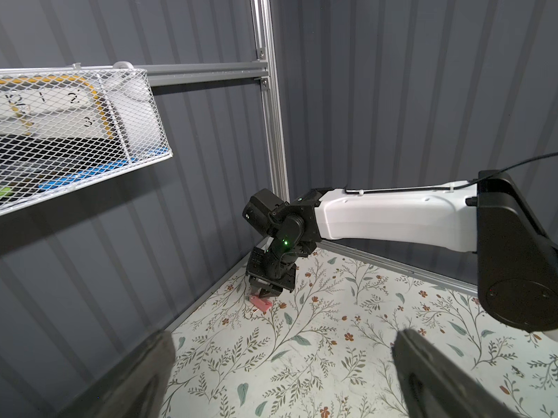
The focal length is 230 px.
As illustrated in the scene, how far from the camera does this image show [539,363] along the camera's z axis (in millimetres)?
371

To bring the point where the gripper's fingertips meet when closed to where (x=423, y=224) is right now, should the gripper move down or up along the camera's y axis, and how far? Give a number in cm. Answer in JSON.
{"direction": "up", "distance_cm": 3.5}

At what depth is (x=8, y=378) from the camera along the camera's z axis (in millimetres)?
336

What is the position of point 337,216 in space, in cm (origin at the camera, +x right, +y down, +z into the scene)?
(8.1, 1.0, 32.0)

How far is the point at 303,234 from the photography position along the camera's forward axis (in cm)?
35.7

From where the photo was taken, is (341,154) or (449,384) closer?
(449,384)

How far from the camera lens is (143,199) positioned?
445 mm

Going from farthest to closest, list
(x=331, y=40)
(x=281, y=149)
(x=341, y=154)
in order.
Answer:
(x=281, y=149), (x=341, y=154), (x=331, y=40)

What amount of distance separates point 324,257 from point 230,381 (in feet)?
1.141

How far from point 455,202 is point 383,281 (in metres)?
0.359

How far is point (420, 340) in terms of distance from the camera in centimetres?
8.2

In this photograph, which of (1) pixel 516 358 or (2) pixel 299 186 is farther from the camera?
(2) pixel 299 186

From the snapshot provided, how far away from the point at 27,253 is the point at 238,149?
1.418 ft

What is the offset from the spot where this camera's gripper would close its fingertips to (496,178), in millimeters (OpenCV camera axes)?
(227, -80, 149)

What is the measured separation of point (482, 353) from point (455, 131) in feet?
1.258

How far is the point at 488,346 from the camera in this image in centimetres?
40.1

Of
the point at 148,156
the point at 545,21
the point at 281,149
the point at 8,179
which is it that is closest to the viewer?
the point at 8,179

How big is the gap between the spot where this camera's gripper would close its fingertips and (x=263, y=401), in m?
0.366

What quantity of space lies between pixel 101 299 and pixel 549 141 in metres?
0.821

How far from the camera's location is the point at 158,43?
416mm

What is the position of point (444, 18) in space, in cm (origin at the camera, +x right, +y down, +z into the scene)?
(29.4, -31.8, 41.3)

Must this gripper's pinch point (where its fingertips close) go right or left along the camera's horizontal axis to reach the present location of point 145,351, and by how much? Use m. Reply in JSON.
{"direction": "left", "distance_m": 0.046}

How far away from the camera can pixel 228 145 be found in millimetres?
590

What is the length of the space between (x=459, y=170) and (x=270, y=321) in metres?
0.496

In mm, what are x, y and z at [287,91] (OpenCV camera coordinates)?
(23, -303, 643)

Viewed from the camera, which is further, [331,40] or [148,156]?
[331,40]

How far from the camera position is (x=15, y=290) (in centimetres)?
32.5
